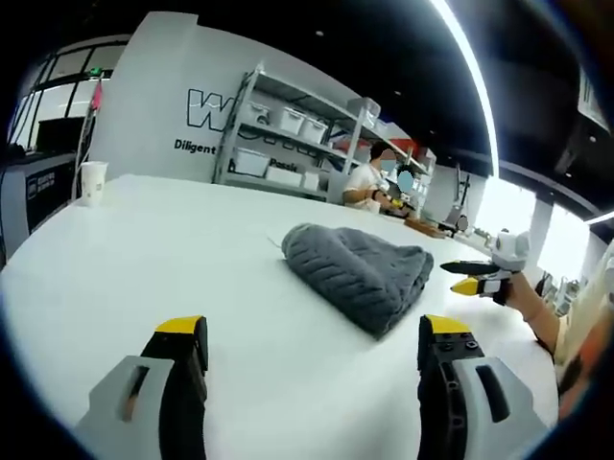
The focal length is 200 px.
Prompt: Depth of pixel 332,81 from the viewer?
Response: Pixel 332,81 sits about 102.6 inches away.

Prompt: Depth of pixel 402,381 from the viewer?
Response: Pixel 402,381 sits about 4.8 inches away.

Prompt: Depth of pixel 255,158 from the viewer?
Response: Pixel 255,158 sits about 83.4 inches away.

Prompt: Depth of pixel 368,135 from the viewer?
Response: Pixel 368,135 sits about 115.4 inches away.

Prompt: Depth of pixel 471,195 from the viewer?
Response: Pixel 471,195 sits about 171.6 inches away.

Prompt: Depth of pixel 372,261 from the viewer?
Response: Pixel 372,261 sits about 10.0 inches away.

